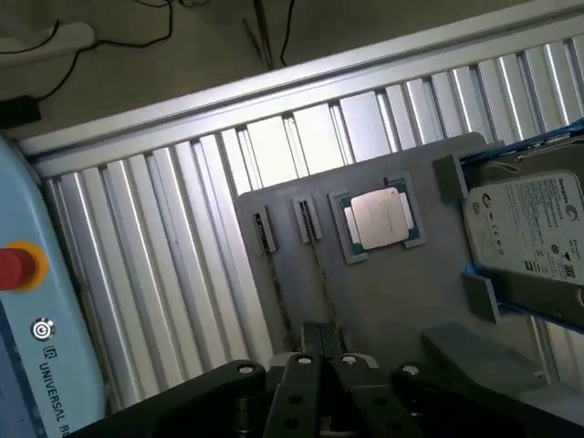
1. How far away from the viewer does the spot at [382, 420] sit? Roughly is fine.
About 7 cm
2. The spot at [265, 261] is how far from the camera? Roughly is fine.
About 29 cm
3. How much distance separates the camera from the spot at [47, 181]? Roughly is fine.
About 30 cm
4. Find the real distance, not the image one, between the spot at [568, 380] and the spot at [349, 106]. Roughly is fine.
About 29 cm
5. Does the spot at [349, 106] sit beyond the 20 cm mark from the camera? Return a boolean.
True
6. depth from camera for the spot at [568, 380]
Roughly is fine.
About 29 cm
